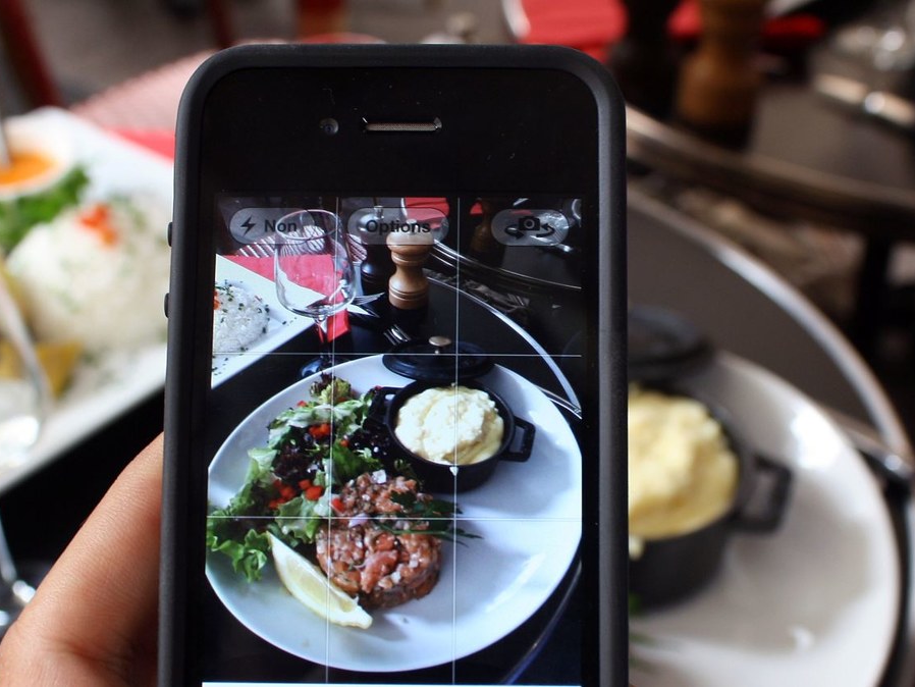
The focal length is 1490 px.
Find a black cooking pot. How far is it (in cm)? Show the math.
Pixel: (755, 473)
Endpoints: (675, 314), (708, 580)
Size in the image = √((708 − 675)² + (580 − 314)²) = 268 px
Real size ≈ 10.2 cm
Depth = focal length × real size / size in the image = 1490 × 10.2 / 268 = 56.7 cm
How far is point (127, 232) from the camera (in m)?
0.759
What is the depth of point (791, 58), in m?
0.927
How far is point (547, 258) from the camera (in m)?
0.409
